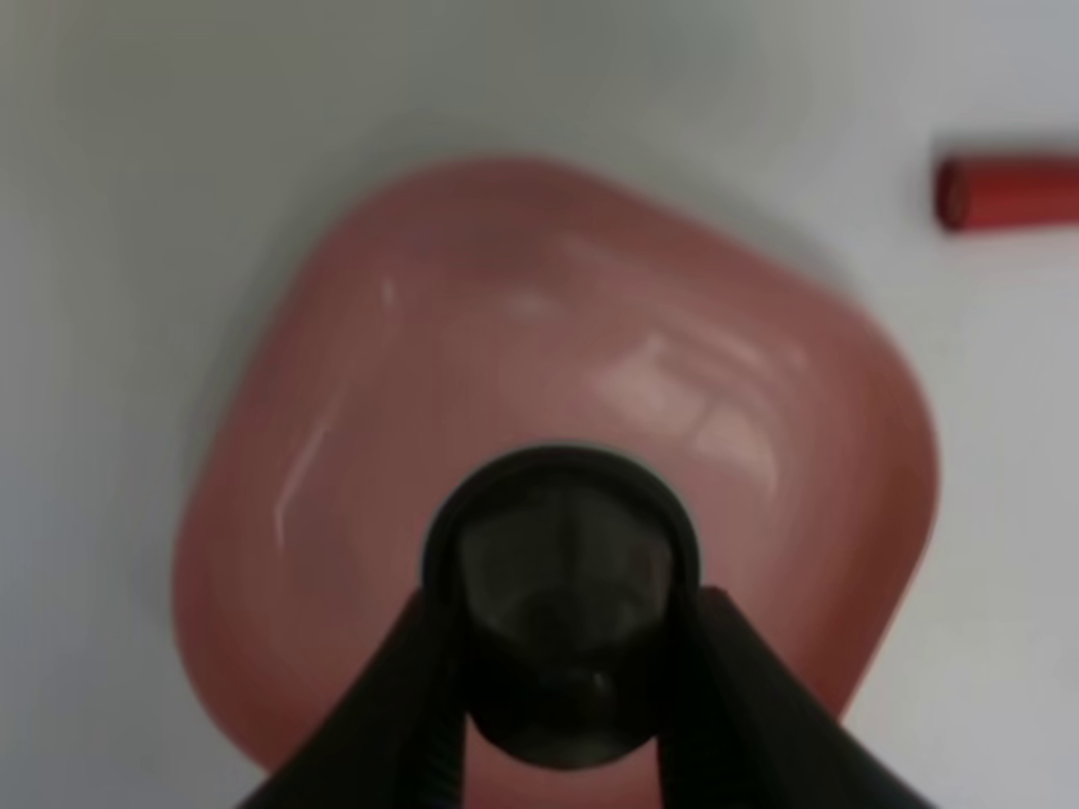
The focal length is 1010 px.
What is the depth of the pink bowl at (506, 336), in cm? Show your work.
Real size ~ 14.9 cm
Edges: (201, 481), (924, 410)
Size in pixels = sqrt((924 - 201)**2 + (481 - 410)**2) = 726 px
Depth = focal length * real size / size in pixels = 1010 * 14.9 / 726 = 20.7 cm
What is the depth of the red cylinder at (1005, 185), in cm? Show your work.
Real size ~ 1.7 cm
Edges: (1005, 149), (1005, 230)
Size in pixels = 230 - 149 = 81 px
Depth = focal length * real size / size in pixels = 1010 * 1.7 / 81 = 21.2 cm
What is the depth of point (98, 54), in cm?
19.9
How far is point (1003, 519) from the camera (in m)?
0.21
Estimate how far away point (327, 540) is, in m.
0.21
